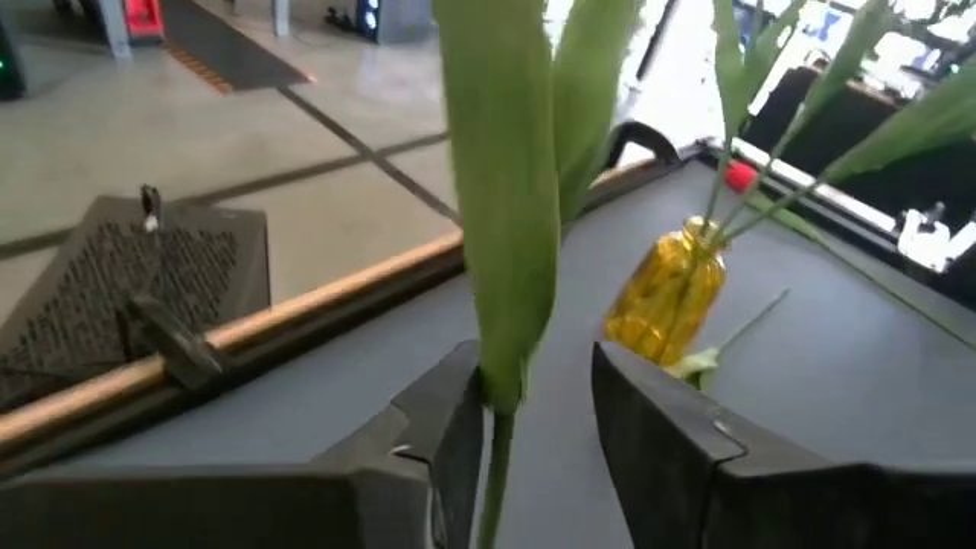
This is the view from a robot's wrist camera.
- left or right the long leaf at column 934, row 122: right
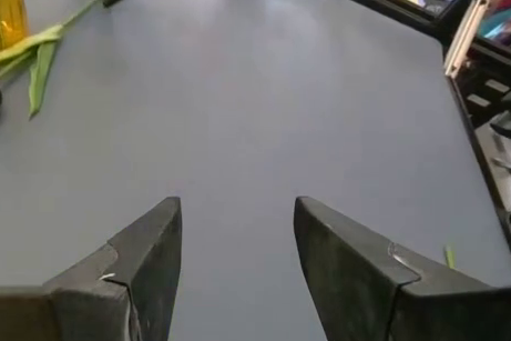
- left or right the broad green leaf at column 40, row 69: left
